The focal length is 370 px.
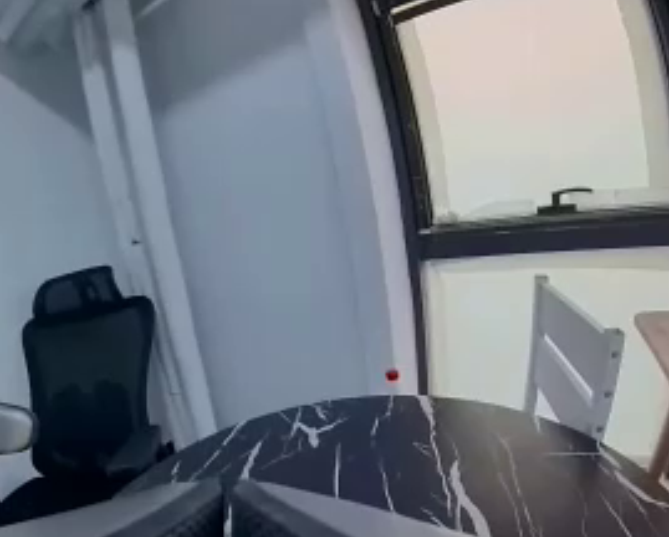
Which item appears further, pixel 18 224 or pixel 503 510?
pixel 18 224

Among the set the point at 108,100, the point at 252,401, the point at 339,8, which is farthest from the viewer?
the point at 252,401

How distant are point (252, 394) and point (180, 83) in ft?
3.840

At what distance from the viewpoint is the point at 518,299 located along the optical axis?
4.021 feet

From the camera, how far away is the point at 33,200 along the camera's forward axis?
1.098m

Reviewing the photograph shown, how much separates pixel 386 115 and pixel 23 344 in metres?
1.448

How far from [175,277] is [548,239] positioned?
116.9cm

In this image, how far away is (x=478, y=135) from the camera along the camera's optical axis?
1199 mm

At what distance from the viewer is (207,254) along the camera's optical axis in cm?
129.1

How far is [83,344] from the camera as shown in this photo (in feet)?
3.395

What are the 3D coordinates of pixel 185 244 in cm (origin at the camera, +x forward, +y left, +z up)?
(132.5, 55.0, 9.6)

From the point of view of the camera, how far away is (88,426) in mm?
933

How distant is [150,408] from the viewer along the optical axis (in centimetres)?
121.9

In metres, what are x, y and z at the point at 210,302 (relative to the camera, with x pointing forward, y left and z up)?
(1.340, 0.459, -0.123)

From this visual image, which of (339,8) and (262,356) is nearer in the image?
(339,8)

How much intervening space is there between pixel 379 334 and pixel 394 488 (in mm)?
633

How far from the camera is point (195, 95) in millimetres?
1161

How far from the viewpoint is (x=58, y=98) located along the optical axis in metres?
1.198

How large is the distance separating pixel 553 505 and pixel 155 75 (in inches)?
61.95

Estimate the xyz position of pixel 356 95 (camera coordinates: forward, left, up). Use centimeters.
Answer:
(99.3, -7.2, 46.1)

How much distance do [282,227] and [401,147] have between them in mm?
456

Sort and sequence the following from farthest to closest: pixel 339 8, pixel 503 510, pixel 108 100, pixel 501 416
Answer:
pixel 108 100
pixel 339 8
pixel 501 416
pixel 503 510

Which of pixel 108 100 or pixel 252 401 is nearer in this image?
pixel 108 100
